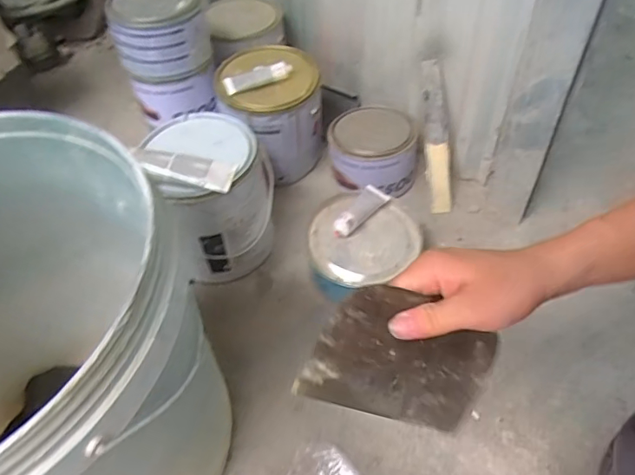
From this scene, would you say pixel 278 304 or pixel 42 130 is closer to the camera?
pixel 42 130

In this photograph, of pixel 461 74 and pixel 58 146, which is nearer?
pixel 58 146

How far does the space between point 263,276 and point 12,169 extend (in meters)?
0.350

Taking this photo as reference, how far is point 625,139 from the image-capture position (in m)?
0.855

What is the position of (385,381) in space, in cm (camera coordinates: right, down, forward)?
(5.4, 11.4, 39.9)

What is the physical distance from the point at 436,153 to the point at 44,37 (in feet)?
2.729

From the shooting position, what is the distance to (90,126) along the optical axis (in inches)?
15.25

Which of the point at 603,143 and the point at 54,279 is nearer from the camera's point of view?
the point at 54,279

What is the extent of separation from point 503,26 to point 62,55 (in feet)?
2.958

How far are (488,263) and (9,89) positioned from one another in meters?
0.880

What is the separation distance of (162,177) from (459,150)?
45.2 centimetres

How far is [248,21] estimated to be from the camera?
33.84 inches

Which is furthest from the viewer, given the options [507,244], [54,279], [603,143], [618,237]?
[603,143]

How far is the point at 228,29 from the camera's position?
0.854 meters

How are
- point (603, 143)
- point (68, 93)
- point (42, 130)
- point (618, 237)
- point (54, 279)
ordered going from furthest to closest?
point (68, 93) > point (603, 143) > point (54, 279) > point (42, 130) > point (618, 237)

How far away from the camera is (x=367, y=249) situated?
0.661 meters

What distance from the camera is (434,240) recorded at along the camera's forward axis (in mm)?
732

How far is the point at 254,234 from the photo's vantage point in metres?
0.671

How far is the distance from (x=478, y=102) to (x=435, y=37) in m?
0.114

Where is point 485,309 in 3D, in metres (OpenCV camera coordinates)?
(0.117, 0.051, 0.354)

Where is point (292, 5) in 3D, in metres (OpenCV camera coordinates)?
(-0.043, -0.408, 0.891)

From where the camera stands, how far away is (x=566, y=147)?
0.828m

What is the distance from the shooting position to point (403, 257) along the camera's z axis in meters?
0.657
